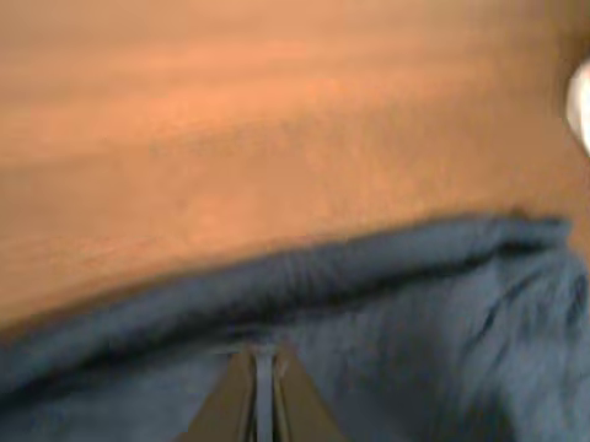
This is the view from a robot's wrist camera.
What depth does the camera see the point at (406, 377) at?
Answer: 10.9 inches.
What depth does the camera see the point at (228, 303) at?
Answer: 9.4 inches.
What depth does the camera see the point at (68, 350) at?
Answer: 7.8 inches.
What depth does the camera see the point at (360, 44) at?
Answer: 13.4 inches.
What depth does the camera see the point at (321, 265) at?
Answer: 10.7 inches.
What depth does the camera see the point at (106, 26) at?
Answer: 9.9 inches.
